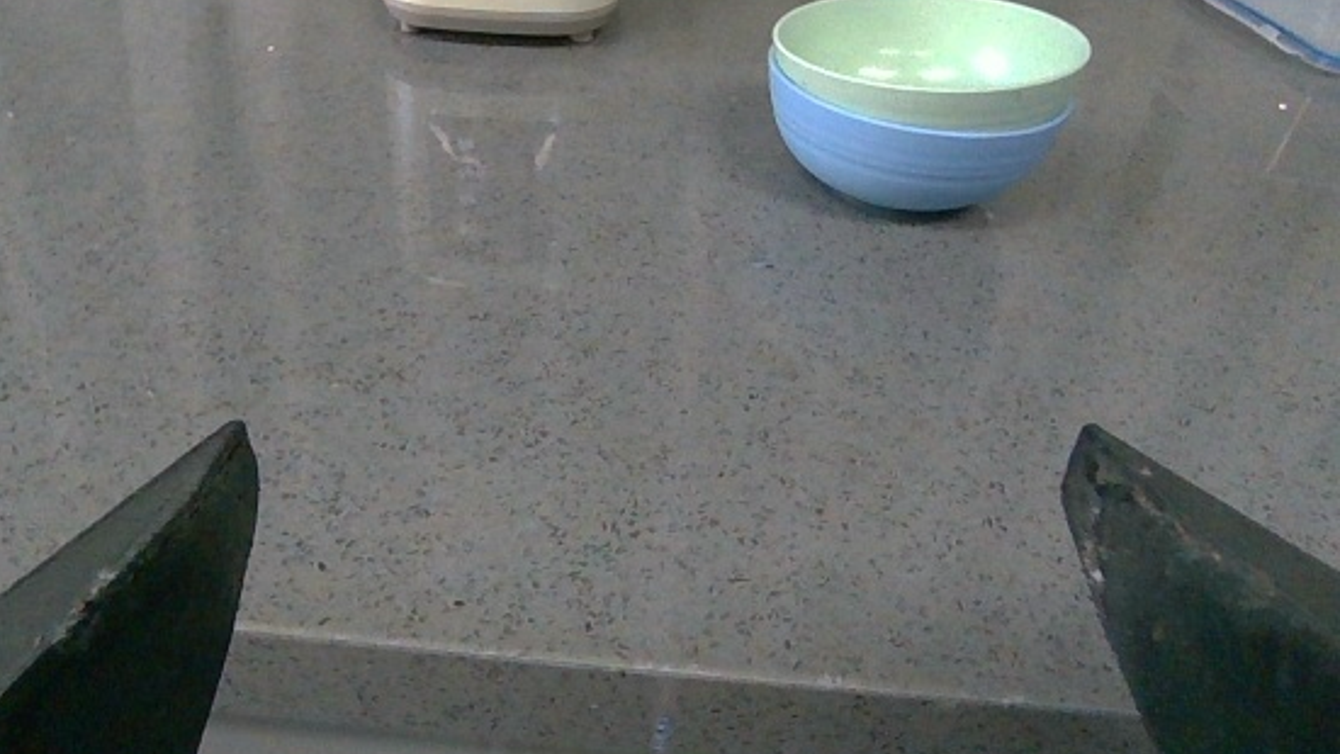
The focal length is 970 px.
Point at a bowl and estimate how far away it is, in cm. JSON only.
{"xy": [898, 57], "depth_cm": 47.6}
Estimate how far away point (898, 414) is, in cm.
32.2
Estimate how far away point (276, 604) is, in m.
0.252
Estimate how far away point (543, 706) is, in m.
0.247
